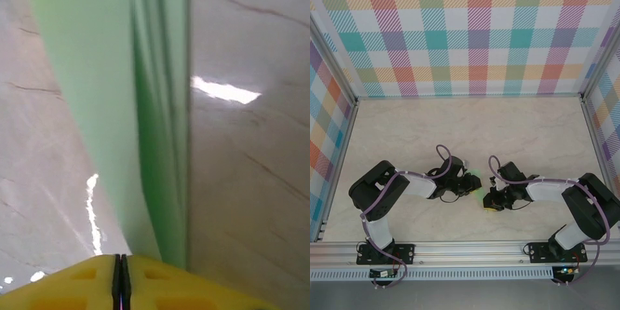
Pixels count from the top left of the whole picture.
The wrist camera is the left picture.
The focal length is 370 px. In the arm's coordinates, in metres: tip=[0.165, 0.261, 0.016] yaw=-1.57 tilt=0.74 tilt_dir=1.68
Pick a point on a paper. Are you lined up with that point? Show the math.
Paper: at (100, 78)
Going straight down, the gripper lands at: (140, 255)
Error right in the image ≈ -0.013 m
Error up in the image ≈ 0.046 m
Image right, in the arm's axes = (cos(yaw), sin(yaw)) = (cos(-1.57), sin(-1.57)) = (0.001, -1.000)
Image up, in the arm's axes = (-sin(yaw), cos(yaw)) = (1.000, 0.001)
Move = error right × image right + error up × image up = -0.013 × (0.001, -1.000) + 0.046 × (1.000, 0.001) = (0.046, 0.013) m
New position = tip + move = (0.165, 0.261) + (0.046, 0.013) = (0.211, 0.274) m
Length of the move = √(0.046² + 0.013²) = 0.048 m
Lined up (within 0.02 m)? 0.048 ≥ 0.02, so no
